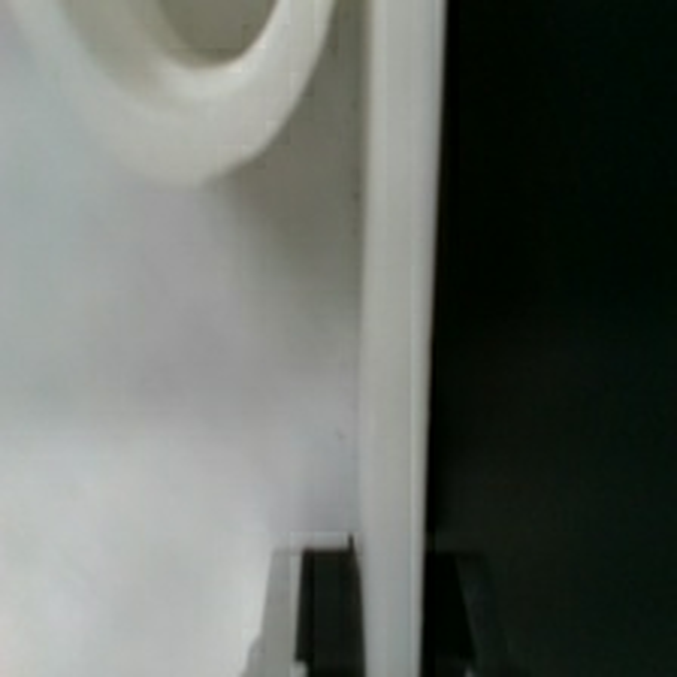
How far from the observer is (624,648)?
10.6 cm

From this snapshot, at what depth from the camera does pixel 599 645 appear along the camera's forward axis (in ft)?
0.35
